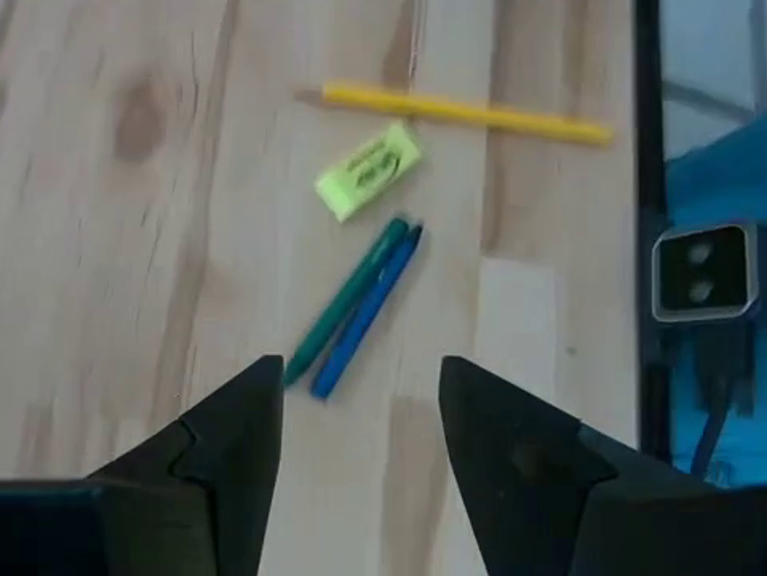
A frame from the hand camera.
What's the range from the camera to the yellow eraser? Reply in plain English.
It's roughly 0.223 m from the lens.
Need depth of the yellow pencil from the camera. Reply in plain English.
About 0.244 m.
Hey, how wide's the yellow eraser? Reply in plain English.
About 0.022 m, judging by the image.
